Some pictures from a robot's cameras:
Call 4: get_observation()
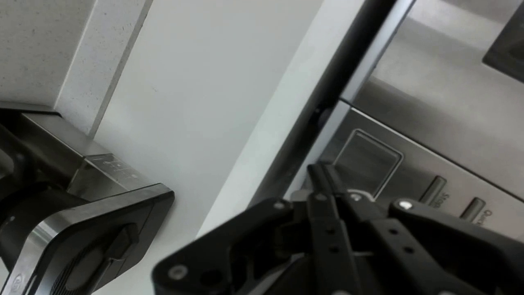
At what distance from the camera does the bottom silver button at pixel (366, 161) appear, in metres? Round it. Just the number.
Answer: 0.17
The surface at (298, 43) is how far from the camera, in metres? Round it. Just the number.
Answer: 0.52
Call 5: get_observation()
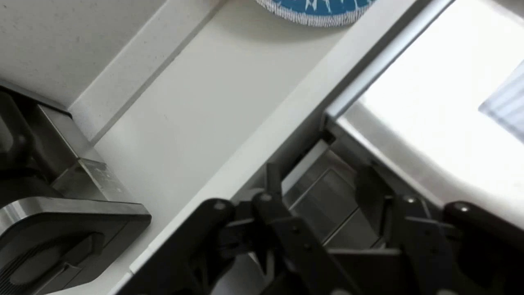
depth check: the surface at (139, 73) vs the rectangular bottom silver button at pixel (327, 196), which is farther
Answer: surface at (139, 73)
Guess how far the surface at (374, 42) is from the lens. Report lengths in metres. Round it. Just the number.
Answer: 0.19
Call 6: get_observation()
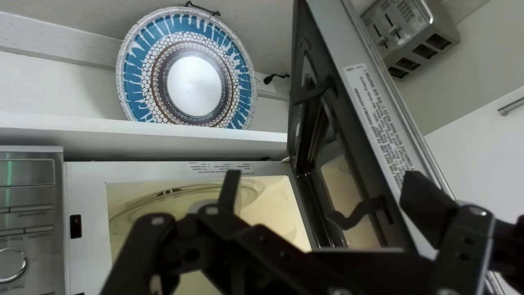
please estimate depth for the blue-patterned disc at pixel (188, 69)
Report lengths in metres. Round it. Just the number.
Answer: 0.86
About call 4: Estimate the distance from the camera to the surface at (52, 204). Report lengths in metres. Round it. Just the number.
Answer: 0.42
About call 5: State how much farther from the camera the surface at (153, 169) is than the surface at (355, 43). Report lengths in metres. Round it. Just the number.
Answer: 0.42
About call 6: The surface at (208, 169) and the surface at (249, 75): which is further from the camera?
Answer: surface at (249, 75)
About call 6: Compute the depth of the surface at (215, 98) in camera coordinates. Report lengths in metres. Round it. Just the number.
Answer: 0.91
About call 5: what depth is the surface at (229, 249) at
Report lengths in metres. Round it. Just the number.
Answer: 0.12
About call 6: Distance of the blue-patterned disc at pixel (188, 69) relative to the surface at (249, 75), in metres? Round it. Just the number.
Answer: 0.21
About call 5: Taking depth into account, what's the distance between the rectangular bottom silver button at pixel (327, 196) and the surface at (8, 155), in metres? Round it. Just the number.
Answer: 0.47
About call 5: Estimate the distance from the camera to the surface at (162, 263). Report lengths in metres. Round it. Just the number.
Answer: 0.09
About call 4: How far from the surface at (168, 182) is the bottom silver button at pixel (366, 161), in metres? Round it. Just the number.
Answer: 0.50
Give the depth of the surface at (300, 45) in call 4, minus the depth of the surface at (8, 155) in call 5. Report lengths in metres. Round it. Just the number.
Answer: -0.27
